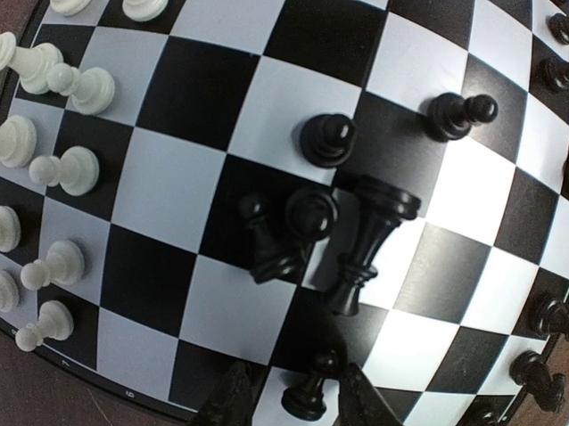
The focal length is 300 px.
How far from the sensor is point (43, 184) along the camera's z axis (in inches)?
2.55

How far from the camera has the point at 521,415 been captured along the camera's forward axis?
0.122m

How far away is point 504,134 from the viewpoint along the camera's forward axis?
0.282 feet

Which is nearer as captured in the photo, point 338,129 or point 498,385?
point 338,129

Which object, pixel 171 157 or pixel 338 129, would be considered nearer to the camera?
pixel 338 129

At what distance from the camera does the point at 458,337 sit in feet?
0.308

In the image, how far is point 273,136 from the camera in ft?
0.279

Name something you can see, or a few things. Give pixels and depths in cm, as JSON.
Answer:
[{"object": "black pawn", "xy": [307, 395], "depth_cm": 8.3}]

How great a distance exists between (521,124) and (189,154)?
0.387ft

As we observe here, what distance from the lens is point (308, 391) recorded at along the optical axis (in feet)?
0.273

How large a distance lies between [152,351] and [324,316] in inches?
2.43

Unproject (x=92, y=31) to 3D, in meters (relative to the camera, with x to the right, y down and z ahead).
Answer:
(-0.068, -0.065, 0.079)

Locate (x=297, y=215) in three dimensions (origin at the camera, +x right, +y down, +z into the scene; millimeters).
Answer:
(4, 1, 82)

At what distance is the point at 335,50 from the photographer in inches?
3.24

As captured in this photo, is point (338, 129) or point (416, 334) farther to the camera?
point (416, 334)

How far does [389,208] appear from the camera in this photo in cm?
7.2

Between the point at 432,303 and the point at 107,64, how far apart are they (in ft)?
0.451

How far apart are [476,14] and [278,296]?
12.6 centimetres
